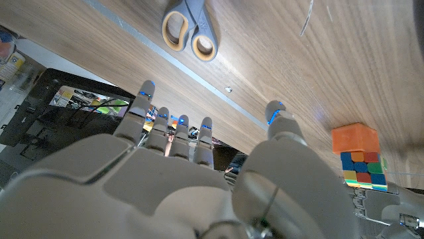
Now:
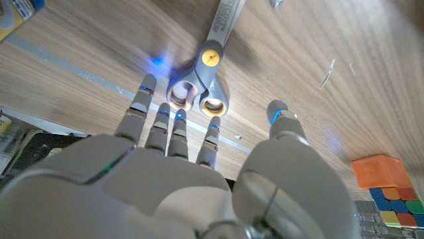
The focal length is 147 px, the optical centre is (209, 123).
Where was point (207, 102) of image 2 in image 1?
[198, 42]
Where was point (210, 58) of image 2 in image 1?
out of view
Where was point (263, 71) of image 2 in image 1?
[248, 9]
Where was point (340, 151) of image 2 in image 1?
[323, 117]
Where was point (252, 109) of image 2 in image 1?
[240, 56]
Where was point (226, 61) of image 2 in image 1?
out of view
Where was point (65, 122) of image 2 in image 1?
[74, 58]
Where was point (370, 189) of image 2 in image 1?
[341, 153]
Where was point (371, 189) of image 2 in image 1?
[342, 153]
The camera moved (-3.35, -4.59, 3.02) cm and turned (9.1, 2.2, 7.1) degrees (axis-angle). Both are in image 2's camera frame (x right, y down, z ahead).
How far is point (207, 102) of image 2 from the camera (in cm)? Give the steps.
Same point in image 1: (198, 42)
Lens distortion: small, but non-square pixels can throw off triangulation
Estimated depth ≈ 21.5 cm
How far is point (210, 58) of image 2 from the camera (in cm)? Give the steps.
Same point in image 1: out of view, so can't triangulate
Estimated depth ≈ 13.5 cm
